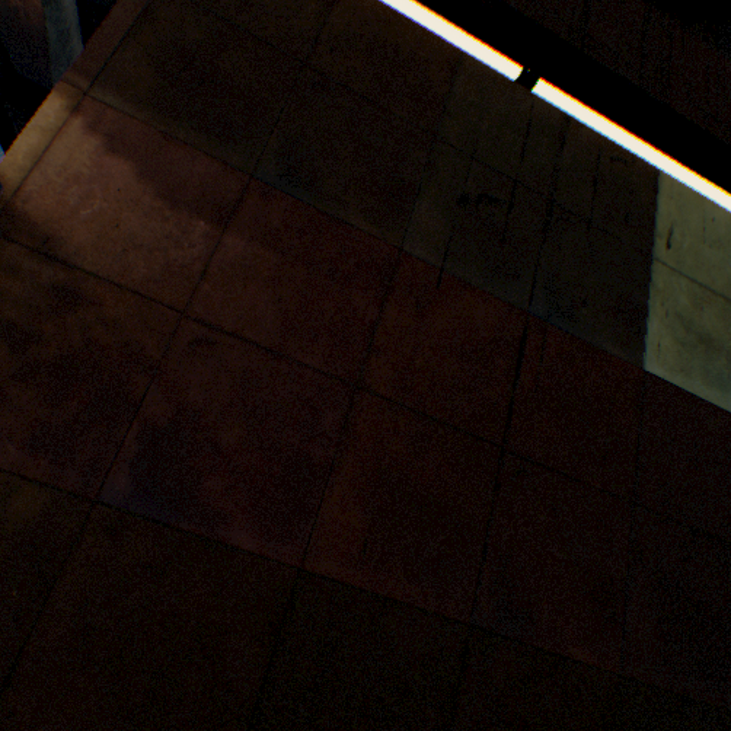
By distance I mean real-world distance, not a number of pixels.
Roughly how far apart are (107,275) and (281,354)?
1469mm

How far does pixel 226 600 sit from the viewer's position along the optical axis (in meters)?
3.11

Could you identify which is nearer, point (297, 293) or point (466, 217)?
point (297, 293)

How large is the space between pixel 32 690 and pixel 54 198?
3428 millimetres

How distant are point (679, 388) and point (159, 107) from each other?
19.7 ft

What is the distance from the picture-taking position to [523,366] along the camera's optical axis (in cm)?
473

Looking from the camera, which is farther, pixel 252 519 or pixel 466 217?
pixel 466 217

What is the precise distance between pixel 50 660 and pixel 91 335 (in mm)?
2157

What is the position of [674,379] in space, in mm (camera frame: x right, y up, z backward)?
(3411, -170, -5468)

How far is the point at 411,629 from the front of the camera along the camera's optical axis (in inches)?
139

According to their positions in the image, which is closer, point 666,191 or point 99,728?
point 99,728

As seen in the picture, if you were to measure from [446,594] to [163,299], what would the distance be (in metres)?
3.27

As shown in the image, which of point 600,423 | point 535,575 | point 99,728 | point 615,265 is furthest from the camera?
point 615,265

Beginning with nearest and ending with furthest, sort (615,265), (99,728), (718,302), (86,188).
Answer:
(99,728) → (86,188) → (615,265) → (718,302)

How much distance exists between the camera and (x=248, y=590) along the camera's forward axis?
3.19 meters

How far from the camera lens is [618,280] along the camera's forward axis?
5617 millimetres

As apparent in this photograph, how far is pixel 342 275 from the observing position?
4276 millimetres

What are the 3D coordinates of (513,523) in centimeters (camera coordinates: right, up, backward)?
(129, -140, -415)

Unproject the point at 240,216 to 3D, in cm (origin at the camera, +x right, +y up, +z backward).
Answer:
(-110, 130, -408)

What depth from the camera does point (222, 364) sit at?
11.9ft

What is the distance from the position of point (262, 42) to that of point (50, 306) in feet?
11.1

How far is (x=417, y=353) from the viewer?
432cm

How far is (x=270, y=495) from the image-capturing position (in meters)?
3.45
